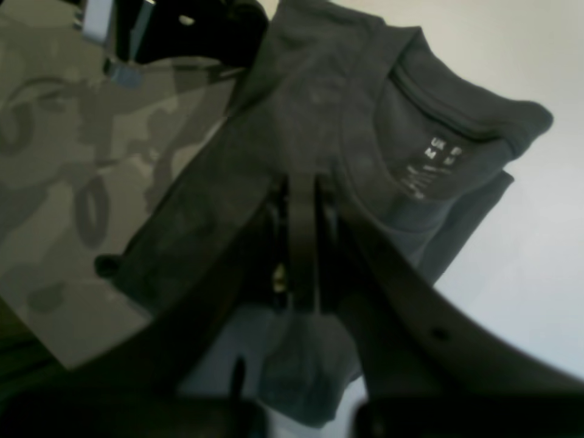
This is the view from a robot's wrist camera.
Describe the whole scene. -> A dark, crumpled garment lies on a pale surface, with small white printing visible inside its neck. Blurry dark gripper parts reach in from the bottom edge. Another dark mechanical part and shadows are at the upper left.
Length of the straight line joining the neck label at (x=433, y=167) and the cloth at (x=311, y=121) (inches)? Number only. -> 3.1
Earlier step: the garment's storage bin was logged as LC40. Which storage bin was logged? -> The logged storage bin was LC40.
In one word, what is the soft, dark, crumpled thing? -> Garment
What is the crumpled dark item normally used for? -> Wearing as clothing
